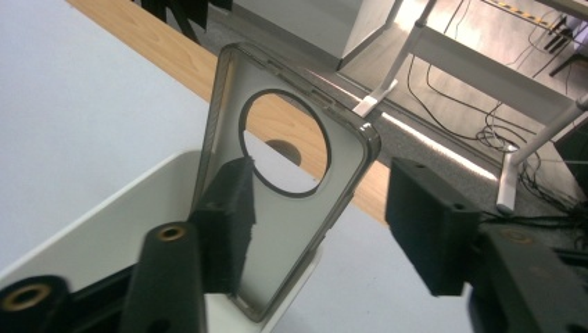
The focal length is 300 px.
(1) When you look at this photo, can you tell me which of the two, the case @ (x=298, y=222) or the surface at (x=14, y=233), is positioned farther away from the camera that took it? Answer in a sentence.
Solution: Of the case @ (x=298, y=222) and the surface at (x=14, y=233), the one farther from the camera is the surface at (x=14, y=233).
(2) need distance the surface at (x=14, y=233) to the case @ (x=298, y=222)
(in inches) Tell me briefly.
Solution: The surface at (x=14, y=233) and the case @ (x=298, y=222) are 8.2 inches apart.
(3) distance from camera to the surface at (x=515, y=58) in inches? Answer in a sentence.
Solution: The surface at (x=515, y=58) has a depth from the camera of 97.3 inches.
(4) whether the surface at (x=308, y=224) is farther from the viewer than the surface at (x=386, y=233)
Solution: No.
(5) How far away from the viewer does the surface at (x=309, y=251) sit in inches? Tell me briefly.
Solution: The camera depth at the surface at (x=309, y=251) is 6.0 inches.
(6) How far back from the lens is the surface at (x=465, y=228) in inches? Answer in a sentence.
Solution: From the viewpoint of this photo, the surface at (x=465, y=228) is 2.7 inches away.
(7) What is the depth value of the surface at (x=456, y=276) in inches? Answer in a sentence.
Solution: Seen from the camera, the surface at (x=456, y=276) lies at a depth of 2.8 inches.
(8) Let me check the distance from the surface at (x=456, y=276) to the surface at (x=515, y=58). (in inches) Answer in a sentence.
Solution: The straight-line distance between the surface at (x=456, y=276) and the surface at (x=515, y=58) is 123.3 inches.
